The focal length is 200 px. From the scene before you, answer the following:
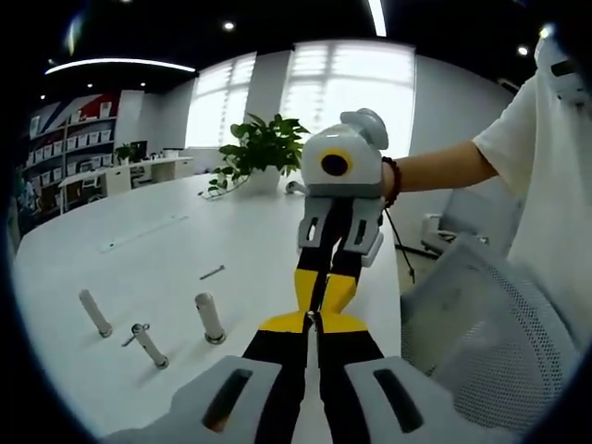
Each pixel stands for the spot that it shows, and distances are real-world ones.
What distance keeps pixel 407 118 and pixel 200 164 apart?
3.643 meters

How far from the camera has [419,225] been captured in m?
2.112

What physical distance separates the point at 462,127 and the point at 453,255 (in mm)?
2389

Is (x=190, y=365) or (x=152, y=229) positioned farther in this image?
(x=152, y=229)

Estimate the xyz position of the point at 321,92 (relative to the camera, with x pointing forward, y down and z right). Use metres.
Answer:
(2.204, -1.785, 0.184)

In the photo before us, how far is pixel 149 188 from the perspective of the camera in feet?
2.461

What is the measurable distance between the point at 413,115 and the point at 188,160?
3.496 metres

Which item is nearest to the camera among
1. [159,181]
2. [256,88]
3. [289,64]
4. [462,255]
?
[462,255]

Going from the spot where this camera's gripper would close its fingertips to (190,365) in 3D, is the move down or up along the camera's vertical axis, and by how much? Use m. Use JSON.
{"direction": "down", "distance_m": 0.094}

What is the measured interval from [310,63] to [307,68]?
0.107 metres

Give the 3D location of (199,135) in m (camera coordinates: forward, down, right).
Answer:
(3.297, -1.861, -2.245)

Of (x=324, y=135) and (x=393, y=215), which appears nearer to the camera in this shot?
(x=324, y=135)

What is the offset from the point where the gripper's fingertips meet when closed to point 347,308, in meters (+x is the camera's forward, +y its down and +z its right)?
(0.160, 0.068, 0.057)

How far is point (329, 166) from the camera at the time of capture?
0.529 ft

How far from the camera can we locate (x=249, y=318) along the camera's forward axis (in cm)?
23.2

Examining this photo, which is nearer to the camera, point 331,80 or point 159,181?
point 331,80

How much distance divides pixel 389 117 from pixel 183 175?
329.2cm

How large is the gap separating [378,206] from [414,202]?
7.427ft

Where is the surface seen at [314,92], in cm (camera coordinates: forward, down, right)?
(223.9, -182.9, 8.5)

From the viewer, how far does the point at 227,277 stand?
0.303 meters

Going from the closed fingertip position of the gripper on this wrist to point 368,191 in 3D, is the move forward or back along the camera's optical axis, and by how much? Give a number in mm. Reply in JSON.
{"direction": "forward", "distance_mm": 60}

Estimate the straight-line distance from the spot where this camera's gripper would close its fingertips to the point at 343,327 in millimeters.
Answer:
35

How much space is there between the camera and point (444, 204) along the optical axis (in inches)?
75.25

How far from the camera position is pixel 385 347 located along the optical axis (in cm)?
20.5

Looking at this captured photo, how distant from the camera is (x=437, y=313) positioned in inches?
8.51

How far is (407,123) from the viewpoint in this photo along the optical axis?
1.903 m

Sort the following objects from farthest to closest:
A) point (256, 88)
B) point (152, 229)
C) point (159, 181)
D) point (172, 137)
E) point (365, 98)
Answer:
point (172, 137), point (159, 181), point (256, 88), point (365, 98), point (152, 229)
